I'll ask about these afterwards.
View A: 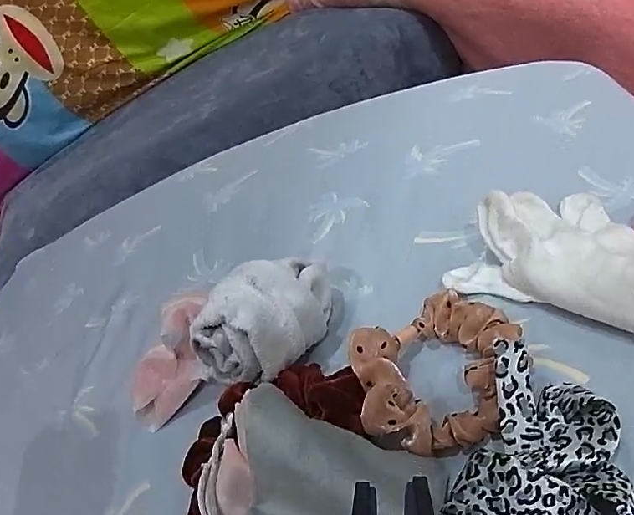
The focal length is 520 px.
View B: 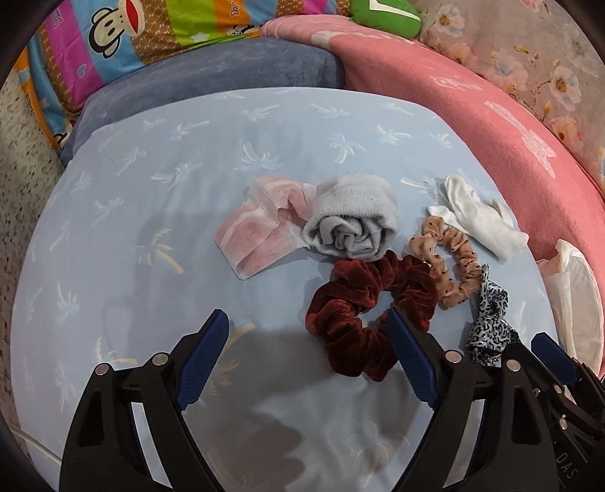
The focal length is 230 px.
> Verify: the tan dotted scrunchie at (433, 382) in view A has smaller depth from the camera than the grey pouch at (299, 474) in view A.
No.
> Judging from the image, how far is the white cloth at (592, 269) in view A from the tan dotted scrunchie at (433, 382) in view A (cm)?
7.9
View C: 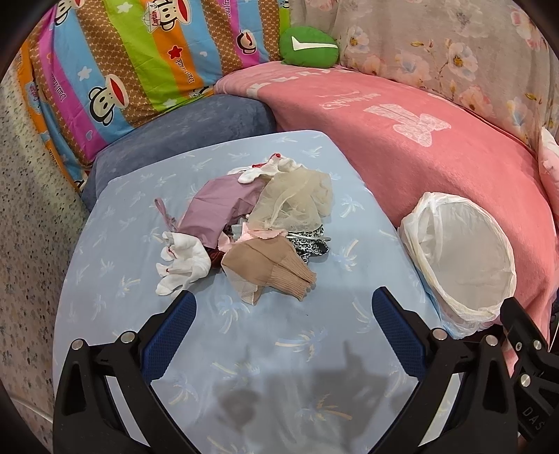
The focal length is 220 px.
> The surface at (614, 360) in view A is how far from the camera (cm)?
17.3
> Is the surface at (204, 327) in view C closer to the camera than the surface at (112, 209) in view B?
No.
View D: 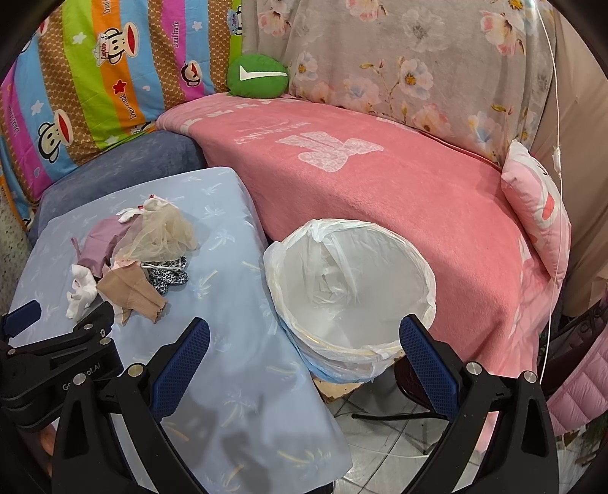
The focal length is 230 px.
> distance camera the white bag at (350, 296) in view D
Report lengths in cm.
51.5
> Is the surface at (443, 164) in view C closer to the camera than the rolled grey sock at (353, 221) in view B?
No.
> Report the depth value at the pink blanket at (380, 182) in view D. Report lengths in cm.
47.1
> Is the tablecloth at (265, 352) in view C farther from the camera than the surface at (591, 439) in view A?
Yes.
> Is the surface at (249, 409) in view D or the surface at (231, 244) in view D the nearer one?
surface at (249, 409) in view D
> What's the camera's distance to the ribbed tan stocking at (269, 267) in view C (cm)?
23.6
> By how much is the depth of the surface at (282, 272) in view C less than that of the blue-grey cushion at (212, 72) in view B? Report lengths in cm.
12.9
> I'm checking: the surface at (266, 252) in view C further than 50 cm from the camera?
No.
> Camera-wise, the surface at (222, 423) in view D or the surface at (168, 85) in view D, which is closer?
surface at (222, 423) in view D
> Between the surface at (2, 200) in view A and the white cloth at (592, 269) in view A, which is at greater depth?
surface at (2, 200) in view A
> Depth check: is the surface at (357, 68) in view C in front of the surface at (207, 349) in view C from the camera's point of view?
No.
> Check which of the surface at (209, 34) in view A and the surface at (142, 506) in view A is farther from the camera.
surface at (209, 34) in view A
